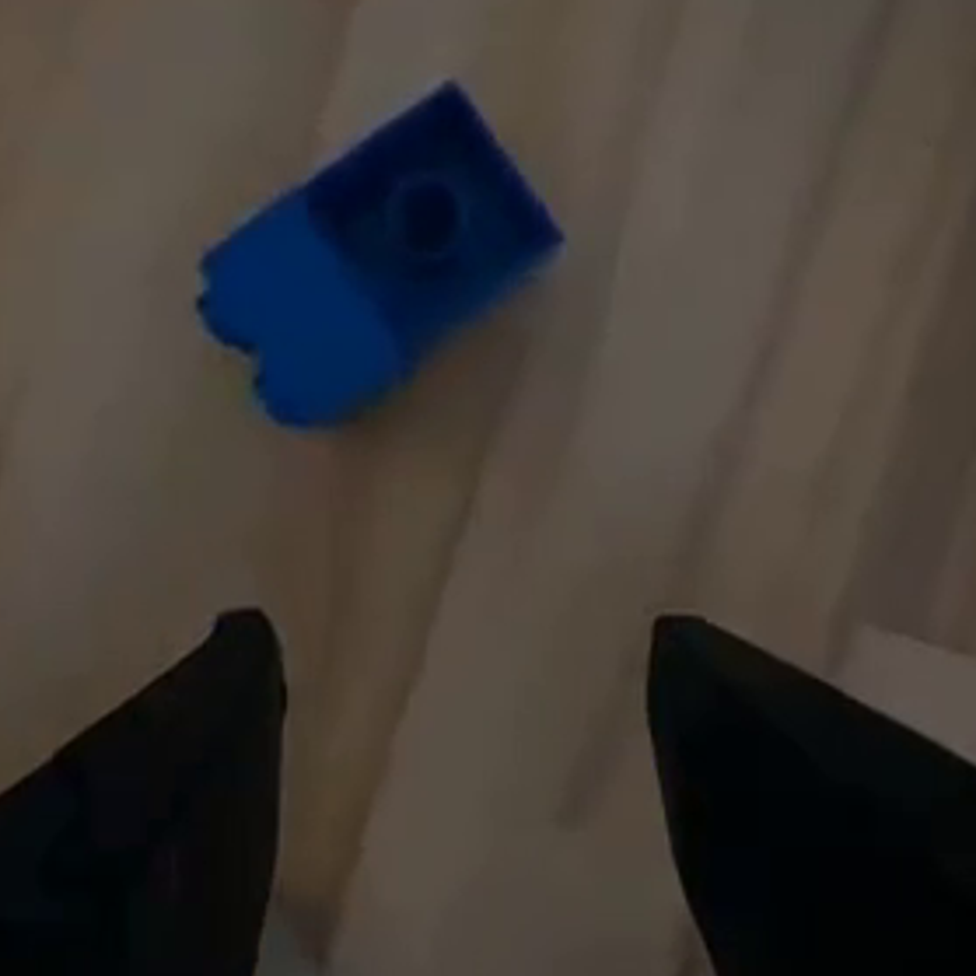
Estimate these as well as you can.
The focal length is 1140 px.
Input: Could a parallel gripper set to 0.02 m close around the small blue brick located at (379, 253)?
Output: no
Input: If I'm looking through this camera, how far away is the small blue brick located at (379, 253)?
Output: That's 18.1 cm.
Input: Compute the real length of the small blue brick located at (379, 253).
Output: I make the small blue brick located at (379, 253) about 5.3 cm.
